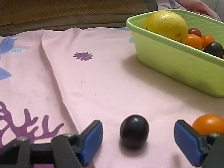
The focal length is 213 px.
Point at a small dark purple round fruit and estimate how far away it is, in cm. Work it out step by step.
Position in the image: (134, 131)
Opposite edges: (119, 132), (149, 132)
Size in pixels = 149 - 119 = 30 px
Actual size ≈ 2.2 cm
Depth = focal length × actual size / size in pixels = 213 × 2.2 / 30 = 15.6 cm
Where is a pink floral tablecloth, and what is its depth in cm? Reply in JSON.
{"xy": [85, 85], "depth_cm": 21.9}
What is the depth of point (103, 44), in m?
0.308
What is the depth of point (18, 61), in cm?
23.6
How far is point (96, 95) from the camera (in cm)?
20.7
